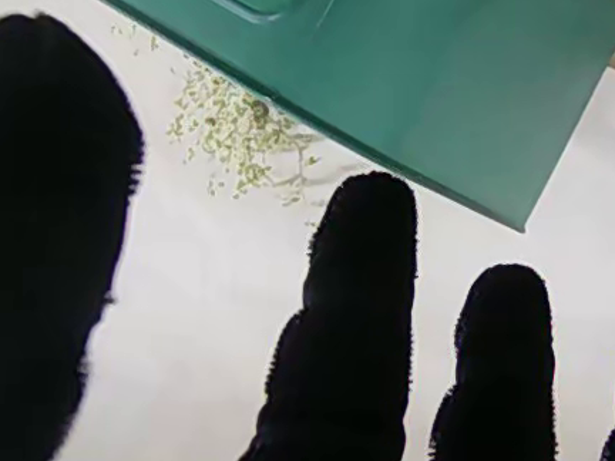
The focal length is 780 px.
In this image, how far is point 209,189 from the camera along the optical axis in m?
0.790

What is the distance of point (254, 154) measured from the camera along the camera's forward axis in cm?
76.1

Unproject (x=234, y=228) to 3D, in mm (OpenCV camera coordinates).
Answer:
(-66, -3, 771)

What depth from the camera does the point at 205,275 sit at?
2.553 ft

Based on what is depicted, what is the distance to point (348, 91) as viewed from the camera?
0.277 m

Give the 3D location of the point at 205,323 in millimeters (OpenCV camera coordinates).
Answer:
(-91, 87, 767)

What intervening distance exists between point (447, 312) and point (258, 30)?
41.3cm

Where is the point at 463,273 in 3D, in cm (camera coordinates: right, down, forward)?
(13.3, 3.6, 64.6)

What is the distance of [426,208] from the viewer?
2.219 ft

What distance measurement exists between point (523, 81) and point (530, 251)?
0.964ft

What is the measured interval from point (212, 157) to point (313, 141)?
4.43 inches

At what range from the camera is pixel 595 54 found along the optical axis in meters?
0.409

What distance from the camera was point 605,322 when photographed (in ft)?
1.899

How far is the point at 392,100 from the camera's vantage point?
0.945 feet

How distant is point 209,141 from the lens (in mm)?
788
